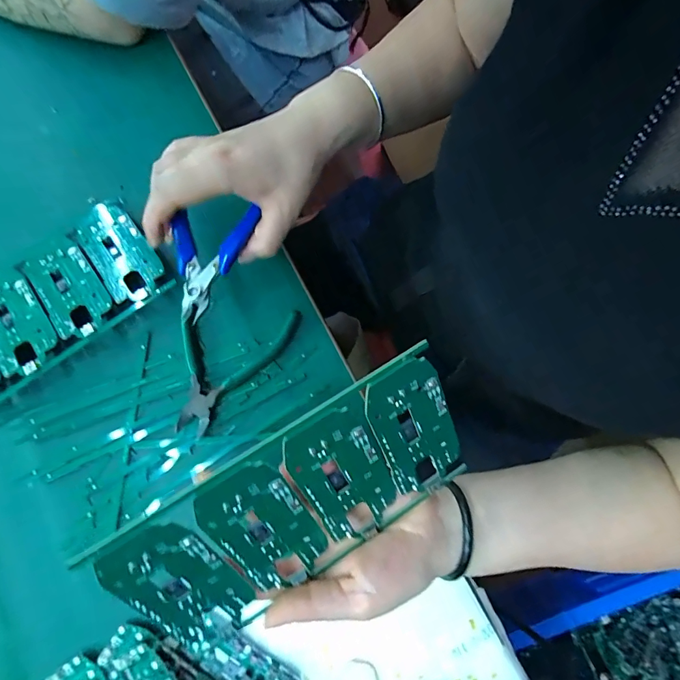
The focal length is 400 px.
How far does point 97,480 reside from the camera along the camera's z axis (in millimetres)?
303

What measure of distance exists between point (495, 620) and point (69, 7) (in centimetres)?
61.4

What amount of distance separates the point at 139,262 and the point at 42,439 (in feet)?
0.504

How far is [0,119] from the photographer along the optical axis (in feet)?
1.299

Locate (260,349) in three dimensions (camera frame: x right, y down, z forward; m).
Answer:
(-0.065, 0.008, 0.333)

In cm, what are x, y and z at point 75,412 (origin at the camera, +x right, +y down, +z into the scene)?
(-20.5, 5.6, 31.4)

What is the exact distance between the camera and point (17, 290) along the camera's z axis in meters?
0.326

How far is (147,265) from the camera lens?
330mm

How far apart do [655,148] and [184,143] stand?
0.925 ft

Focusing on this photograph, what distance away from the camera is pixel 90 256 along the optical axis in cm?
33.4

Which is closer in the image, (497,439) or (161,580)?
(161,580)

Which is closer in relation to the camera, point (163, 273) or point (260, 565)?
point (260, 565)

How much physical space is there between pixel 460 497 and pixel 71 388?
0.302 m

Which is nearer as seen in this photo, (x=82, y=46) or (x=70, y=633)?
(x=70, y=633)

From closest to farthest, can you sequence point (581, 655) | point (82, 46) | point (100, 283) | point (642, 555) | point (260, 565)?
point (260, 565) < point (642, 555) < point (100, 283) < point (82, 46) < point (581, 655)

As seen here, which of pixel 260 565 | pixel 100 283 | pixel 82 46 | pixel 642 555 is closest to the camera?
pixel 260 565

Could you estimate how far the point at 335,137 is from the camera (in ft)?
0.949

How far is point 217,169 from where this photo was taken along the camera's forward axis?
0.850 ft

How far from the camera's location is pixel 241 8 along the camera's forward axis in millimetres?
485

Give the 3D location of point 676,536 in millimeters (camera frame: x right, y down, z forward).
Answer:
(228, 133, 273)

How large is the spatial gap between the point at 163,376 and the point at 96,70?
0.308 m

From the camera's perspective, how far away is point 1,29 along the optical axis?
0.396m

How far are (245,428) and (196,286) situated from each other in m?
0.115
